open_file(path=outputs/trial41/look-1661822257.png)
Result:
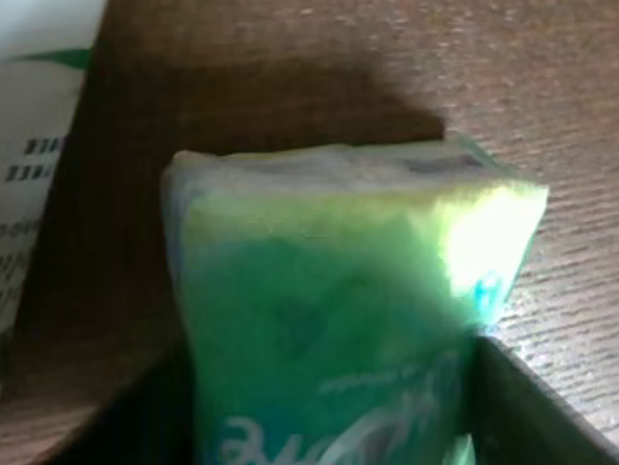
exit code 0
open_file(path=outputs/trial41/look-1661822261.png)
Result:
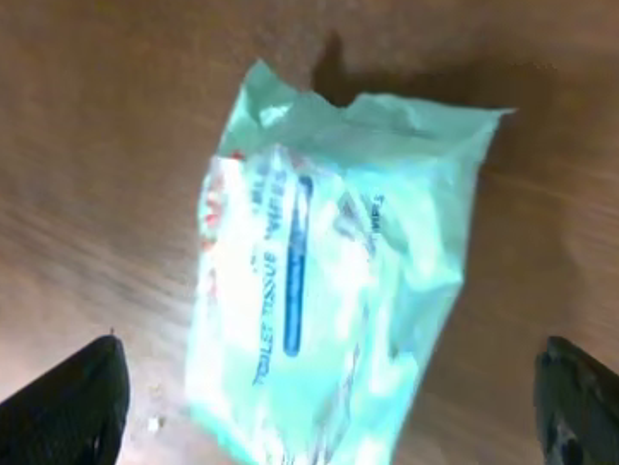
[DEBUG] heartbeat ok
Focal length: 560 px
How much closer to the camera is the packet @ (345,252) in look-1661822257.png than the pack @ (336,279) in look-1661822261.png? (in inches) 2.5
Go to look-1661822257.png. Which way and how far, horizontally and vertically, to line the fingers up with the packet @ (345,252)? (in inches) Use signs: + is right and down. 0.1, -1.3
